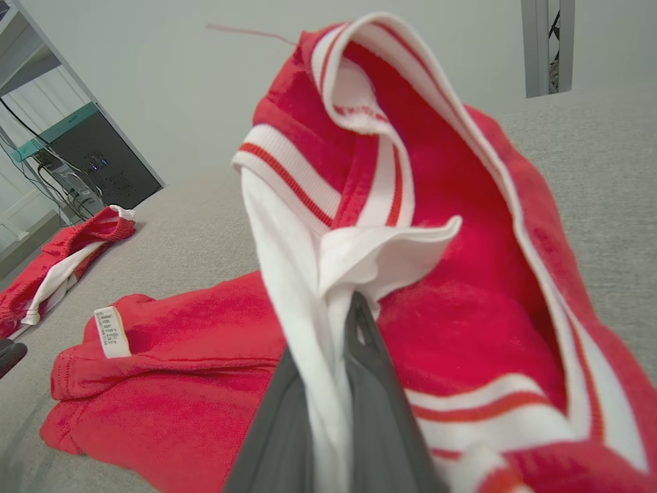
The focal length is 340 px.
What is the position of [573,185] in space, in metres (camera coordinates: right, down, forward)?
(0.139, -0.035, 0.188)

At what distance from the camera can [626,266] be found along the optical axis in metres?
0.143

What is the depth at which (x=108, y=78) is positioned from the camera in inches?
28.46

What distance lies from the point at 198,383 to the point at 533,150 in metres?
0.253

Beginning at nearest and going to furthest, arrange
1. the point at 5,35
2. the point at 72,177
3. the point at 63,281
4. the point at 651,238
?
the point at 651,238 → the point at 63,281 → the point at 5,35 → the point at 72,177

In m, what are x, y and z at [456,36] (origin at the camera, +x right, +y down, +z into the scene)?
(0.192, -0.315, 0.499)

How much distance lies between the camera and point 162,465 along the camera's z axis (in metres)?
0.155

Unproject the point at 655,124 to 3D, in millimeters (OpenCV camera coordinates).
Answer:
(205, -76, 203)

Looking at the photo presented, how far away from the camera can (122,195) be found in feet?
4.263

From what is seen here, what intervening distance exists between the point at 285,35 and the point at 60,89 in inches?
60.68

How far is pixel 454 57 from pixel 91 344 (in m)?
0.583

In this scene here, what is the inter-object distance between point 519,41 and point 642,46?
6.11 inches

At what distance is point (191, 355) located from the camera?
189mm

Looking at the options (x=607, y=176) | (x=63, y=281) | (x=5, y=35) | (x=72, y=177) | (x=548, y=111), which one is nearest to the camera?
(x=607, y=176)

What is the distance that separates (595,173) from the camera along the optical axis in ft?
0.618

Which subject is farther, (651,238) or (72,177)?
(72,177)

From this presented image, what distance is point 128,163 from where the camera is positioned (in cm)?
130.5

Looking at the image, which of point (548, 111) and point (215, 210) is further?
point (215, 210)

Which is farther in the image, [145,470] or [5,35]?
[5,35]

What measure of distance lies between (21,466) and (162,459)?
0.496ft

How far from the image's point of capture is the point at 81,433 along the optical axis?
0.623ft

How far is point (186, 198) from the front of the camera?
0.470m

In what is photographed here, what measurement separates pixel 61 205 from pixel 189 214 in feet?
4.078
